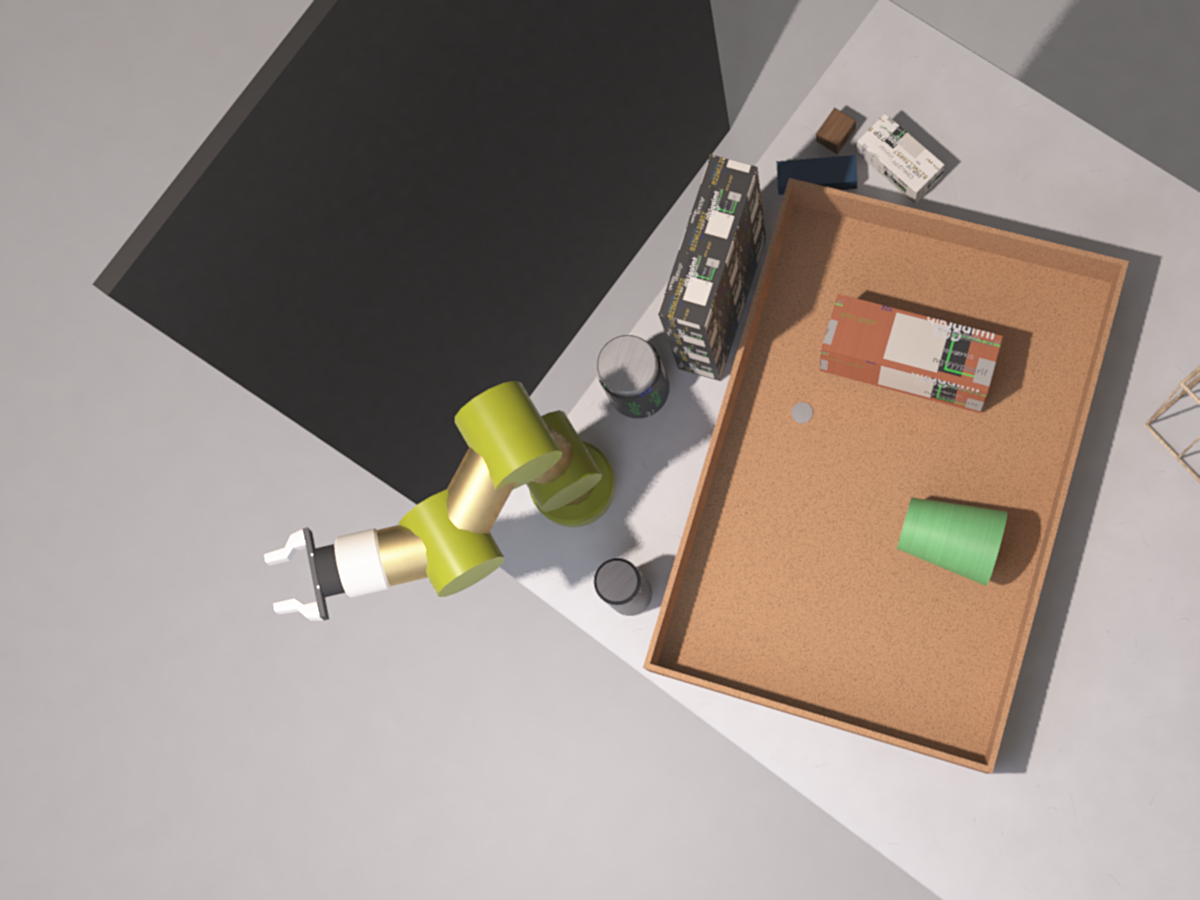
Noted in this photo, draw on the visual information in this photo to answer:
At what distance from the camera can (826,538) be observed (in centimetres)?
202.4

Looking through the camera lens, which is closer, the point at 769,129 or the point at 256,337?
the point at 256,337

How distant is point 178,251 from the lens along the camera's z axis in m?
1.713

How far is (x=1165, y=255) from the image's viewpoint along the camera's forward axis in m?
2.038

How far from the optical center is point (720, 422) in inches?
78.47

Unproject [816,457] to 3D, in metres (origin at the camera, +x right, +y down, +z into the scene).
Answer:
(0.256, 0.009, 2.043)

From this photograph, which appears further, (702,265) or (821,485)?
(821,485)

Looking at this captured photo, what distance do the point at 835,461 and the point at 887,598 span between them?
0.172 m

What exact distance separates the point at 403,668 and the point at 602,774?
392mm

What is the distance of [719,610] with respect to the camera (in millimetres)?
2024

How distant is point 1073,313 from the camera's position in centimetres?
203.6

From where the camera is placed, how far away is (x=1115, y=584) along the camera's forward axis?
6.475ft

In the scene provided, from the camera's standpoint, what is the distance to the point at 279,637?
9.952 ft

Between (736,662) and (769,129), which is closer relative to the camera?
(736,662)

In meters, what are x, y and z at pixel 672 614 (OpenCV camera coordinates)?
(0.085, 0.194, 2.030)

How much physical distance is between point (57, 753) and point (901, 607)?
1712 mm

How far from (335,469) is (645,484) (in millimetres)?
1140
